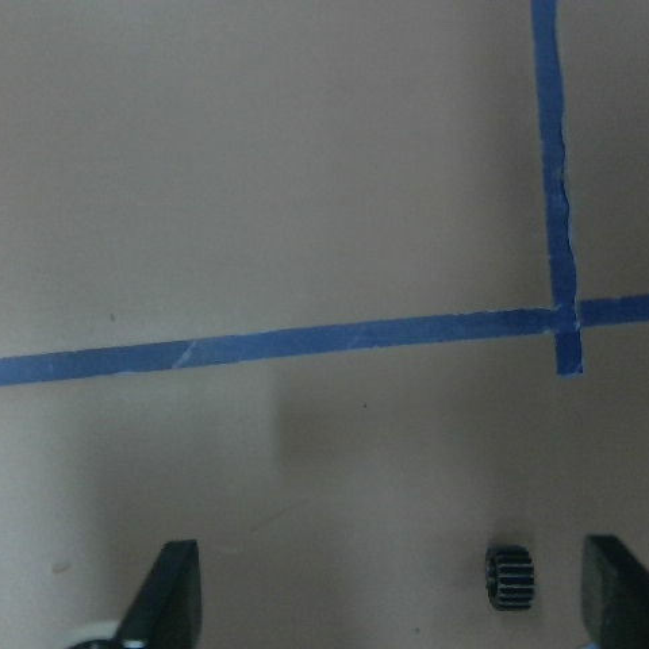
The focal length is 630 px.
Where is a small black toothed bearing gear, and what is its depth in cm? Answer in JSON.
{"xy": [510, 568], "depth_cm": 22.4}
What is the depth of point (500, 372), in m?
0.231
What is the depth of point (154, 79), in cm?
22.3
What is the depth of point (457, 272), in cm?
22.9
